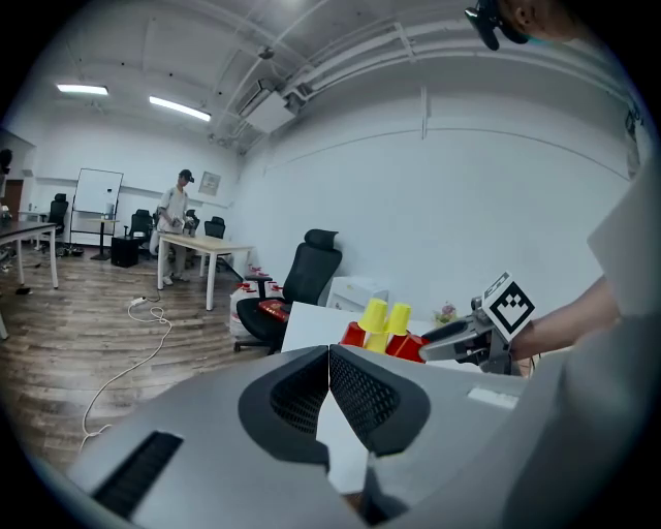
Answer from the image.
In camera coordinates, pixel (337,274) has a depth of 1.39 m.
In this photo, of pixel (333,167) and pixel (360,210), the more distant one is pixel (333,167).
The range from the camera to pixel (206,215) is 3.32 m.
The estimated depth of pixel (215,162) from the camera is 3.05 m.
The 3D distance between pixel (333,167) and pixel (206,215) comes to 3.71 m.
